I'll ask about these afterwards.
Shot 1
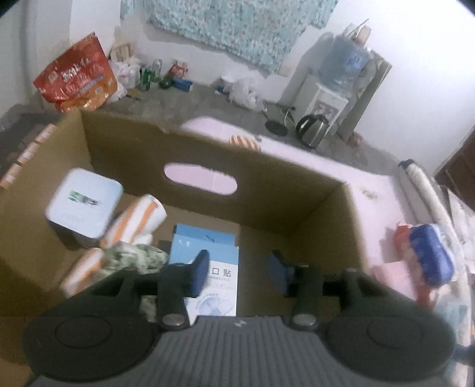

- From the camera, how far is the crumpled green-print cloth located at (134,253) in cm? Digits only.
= 16.0
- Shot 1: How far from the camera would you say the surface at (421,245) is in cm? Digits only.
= 29.1
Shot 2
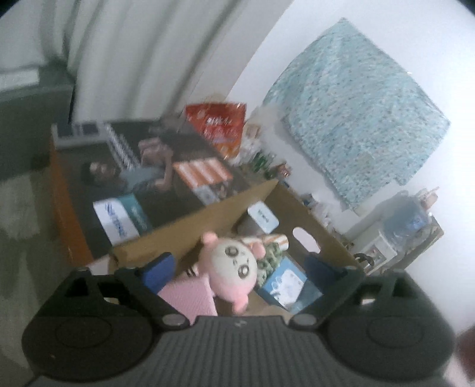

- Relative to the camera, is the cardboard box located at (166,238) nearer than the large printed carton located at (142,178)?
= yes
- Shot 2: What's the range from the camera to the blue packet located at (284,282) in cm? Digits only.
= 39.2
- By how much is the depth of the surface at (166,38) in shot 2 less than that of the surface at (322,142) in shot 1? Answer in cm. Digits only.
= 48.2
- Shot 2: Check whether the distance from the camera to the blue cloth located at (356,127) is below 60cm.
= no
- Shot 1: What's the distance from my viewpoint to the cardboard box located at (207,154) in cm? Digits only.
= 20.9
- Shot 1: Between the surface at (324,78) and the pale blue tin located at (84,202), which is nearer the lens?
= pale blue tin located at (84,202)
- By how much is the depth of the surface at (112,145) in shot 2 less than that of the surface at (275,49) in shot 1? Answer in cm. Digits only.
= 73.3
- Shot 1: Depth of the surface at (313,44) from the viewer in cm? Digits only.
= 116.7
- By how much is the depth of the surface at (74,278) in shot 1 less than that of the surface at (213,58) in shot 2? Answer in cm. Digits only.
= 118.3
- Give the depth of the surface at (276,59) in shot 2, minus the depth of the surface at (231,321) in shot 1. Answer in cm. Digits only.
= 135.8
